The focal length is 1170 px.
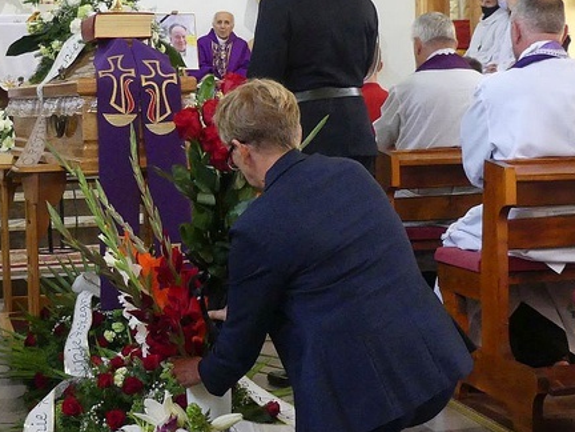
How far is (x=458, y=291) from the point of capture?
484cm

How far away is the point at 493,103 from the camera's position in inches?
188

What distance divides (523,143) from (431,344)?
1.98 metres

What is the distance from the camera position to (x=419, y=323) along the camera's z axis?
9.50 feet

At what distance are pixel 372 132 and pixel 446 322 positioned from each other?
210 cm

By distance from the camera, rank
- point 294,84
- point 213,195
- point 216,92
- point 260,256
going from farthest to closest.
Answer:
1. point 294,84
2. point 216,92
3. point 213,195
4. point 260,256

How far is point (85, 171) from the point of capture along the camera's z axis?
509 centimetres

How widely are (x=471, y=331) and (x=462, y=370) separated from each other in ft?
7.15

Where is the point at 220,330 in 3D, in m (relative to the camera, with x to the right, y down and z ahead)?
(-0.18, 0.30, 3.13)

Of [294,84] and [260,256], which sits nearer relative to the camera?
[260,256]

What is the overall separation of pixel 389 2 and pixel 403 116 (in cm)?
669

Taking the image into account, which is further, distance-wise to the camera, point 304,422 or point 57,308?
point 57,308

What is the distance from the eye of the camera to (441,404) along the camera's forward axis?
9.77ft

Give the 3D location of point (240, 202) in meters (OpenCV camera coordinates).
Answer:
(-0.14, -0.04, 3.45)

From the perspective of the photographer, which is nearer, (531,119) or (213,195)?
(213,195)

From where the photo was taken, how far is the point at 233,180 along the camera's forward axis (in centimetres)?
347

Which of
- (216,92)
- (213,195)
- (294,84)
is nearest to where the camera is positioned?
(213,195)

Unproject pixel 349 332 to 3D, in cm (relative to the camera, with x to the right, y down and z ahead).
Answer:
(15, 28, 281)

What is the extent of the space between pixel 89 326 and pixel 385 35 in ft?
27.2

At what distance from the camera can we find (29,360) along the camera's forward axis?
15.7 feet

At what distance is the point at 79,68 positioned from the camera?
5.31 m

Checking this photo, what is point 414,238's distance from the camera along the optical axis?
18.8 feet

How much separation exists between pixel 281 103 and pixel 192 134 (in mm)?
563
